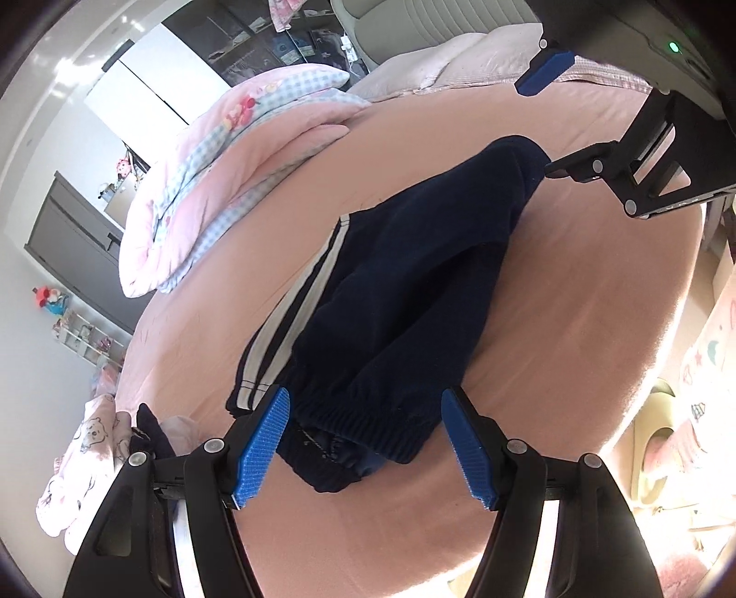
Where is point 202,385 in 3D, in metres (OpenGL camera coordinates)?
(-0.234, -0.095, -0.357)

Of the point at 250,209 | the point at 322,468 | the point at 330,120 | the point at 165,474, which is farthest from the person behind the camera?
the point at 250,209

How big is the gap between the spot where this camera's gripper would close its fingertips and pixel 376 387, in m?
0.014

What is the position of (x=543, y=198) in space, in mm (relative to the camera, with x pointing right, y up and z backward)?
(150, 101, -189)

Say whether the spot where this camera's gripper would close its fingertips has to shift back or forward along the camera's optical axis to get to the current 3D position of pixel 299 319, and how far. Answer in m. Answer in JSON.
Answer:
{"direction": "forward", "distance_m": 0.085}

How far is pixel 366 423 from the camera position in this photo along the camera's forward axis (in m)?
0.140

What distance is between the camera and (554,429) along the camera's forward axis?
0.370 feet

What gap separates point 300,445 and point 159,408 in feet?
1.508

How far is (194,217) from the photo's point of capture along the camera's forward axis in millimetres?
654

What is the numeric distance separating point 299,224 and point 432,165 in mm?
236

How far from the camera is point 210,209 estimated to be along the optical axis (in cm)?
66.4

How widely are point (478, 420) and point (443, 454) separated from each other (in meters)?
0.070

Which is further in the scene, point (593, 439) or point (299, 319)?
point (299, 319)

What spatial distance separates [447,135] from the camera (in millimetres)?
346

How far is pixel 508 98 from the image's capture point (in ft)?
1.059

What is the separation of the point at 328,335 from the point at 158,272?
0.796 meters

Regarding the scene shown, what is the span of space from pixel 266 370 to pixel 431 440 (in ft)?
0.389

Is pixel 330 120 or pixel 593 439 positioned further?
pixel 330 120

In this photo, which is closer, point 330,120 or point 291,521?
point 291,521

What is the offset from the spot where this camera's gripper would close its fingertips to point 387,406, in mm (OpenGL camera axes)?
(12, -9, -10)

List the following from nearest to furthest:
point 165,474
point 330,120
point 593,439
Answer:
point 165,474 < point 593,439 < point 330,120

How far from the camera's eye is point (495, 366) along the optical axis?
152mm

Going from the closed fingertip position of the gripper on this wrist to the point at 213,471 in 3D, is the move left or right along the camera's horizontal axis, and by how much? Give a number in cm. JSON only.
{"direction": "left", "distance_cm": 4.0}

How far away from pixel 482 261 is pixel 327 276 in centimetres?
13.2

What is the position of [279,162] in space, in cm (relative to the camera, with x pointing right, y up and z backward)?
(-23.3, 43.1, -67.7)

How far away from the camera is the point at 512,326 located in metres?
0.158

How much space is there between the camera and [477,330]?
14.8 cm
